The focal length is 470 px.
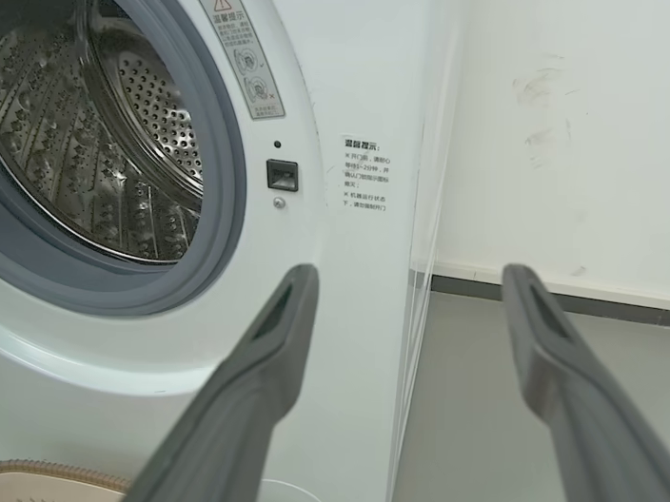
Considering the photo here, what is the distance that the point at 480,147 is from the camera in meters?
0.852

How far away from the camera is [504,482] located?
2.087 feet

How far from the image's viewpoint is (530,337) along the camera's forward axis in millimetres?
88

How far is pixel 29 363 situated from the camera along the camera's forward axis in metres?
0.524

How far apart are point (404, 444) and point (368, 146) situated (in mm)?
547

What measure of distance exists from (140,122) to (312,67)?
0.615 metres

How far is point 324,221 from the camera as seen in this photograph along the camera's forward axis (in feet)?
1.094

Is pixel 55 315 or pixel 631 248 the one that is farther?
pixel 631 248

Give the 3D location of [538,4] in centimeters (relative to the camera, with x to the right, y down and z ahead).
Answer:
(32.1, -39.6, 70.6)

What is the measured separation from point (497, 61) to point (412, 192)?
59.3 cm

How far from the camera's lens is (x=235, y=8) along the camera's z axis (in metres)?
0.298

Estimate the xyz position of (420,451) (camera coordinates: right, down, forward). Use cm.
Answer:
(12.6, 29.9, 68.8)

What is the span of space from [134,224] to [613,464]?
75.2 cm

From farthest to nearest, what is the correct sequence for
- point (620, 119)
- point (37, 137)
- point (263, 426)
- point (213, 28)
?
point (620, 119) → point (37, 137) → point (213, 28) → point (263, 426)

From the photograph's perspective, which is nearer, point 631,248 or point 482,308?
point 631,248

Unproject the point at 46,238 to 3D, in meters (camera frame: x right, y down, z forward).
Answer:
(-0.305, -0.014, 0.544)

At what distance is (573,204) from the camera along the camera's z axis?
0.844m

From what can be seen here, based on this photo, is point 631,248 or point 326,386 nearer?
point 326,386

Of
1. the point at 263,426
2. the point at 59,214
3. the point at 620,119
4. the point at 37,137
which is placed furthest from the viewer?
the point at 620,119

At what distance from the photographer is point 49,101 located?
26.85 inches

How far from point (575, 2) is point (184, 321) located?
2.378ft

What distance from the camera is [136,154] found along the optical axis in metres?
0.782

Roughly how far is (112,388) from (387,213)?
1.179ft
